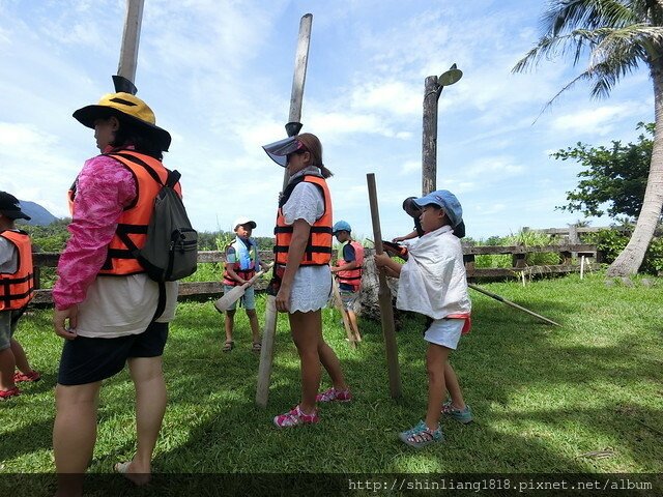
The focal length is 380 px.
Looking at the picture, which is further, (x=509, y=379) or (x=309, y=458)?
(x=509, y=379)

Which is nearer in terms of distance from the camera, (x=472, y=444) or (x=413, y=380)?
(x=472, y=444)

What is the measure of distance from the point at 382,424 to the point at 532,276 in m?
10.4

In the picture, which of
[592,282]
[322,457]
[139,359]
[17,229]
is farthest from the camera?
[592,282]

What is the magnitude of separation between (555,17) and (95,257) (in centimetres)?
1823

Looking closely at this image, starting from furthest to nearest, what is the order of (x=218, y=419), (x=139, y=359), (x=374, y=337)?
(x=374, y=337) → (x=218, y=419) → (x=139, y=359)

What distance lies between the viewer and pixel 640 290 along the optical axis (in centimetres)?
970

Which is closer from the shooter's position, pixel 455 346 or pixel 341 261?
pixel 455 346

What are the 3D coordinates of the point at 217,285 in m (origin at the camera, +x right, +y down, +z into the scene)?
(-2.54, 0.81, 8.42)

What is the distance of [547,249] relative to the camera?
12.6 m

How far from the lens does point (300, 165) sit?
9.78 feet

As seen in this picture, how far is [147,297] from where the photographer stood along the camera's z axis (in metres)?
2.13

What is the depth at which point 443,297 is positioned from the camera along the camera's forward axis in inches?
112

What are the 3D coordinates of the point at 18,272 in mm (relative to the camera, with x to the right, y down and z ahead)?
(-3104, 241, 3766)

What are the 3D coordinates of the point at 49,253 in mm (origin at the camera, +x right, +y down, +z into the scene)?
(-5051, 83, 6801)

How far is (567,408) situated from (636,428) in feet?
1.65

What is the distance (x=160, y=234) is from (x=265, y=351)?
5.90ft

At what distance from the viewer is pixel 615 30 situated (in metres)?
11.2

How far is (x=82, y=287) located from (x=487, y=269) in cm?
1096

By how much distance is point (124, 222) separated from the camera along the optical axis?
2.02 meters

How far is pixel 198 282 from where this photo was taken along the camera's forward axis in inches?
328

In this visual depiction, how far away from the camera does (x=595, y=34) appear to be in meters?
12.0

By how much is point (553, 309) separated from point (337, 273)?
478 cm
